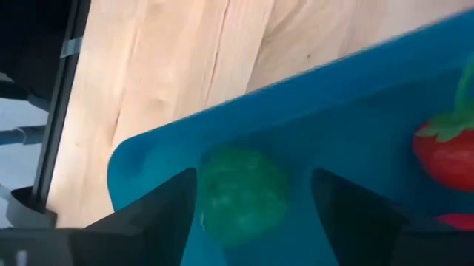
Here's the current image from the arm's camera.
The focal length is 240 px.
Input: Would you need to slide right to line up with the red strawberry at [444, 152]? Reply YES or NO.
Output: YES
